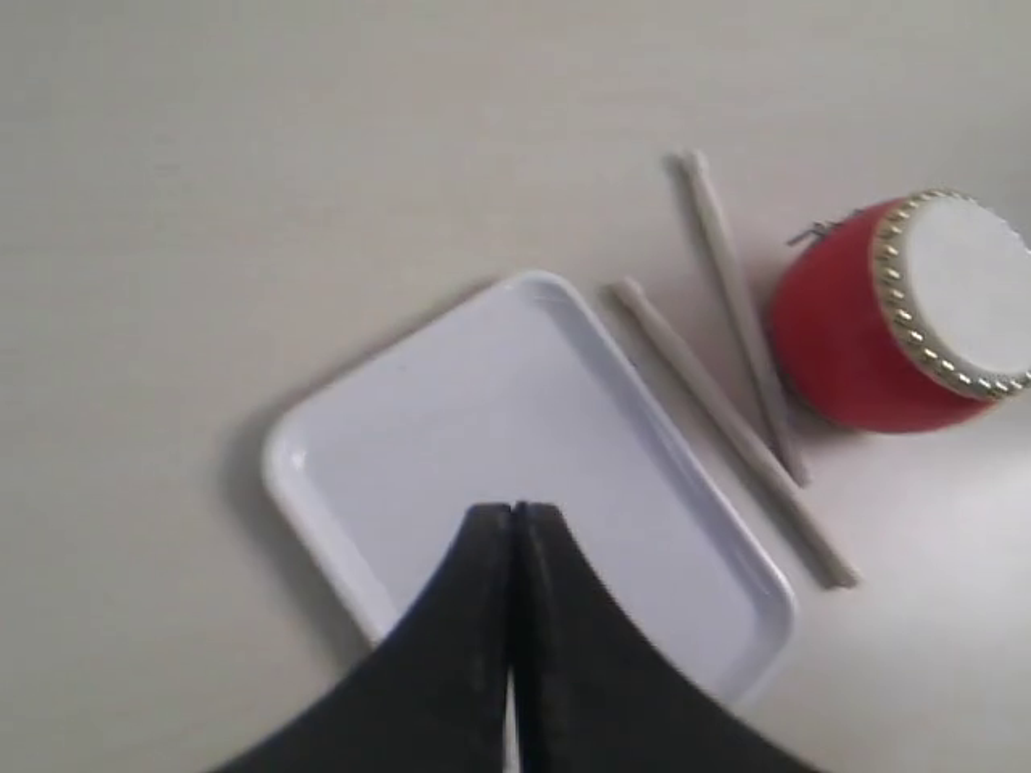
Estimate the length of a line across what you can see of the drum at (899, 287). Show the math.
Actual size ≈ 12.8 cm
Endpoints: (899, 198), (899, 430)
Apparent size = 430 − 198 = 232 px
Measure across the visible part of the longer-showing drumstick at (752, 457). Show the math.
Actual size ≈ 21.9 cm
Endpoints: (625, 279), (846, 587)
Apparent size = √((846 − 625)² + (587 − 279)²) = 379 px
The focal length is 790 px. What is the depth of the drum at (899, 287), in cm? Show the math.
Depth = focal length × actual size / apparent size = 790 × 12.8 / 232 = 43.6 cm
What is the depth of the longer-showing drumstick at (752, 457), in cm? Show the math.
Depth = focal length × actual size / apparent size = 790 × 21.9 / 379 = 45.6 cm
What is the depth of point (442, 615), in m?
0.084
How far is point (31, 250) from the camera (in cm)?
36.7
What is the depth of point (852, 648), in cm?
45.2
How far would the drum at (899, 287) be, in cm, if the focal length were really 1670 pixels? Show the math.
Depth = focal length × actual size / apparent size = 1670 × 12.8 / 232 = 92.1 cm
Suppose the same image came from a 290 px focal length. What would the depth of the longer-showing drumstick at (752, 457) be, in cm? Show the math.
Depth = focal length × actual size / apparent size = 290 × 21.9 / 379 = 16.8 cm
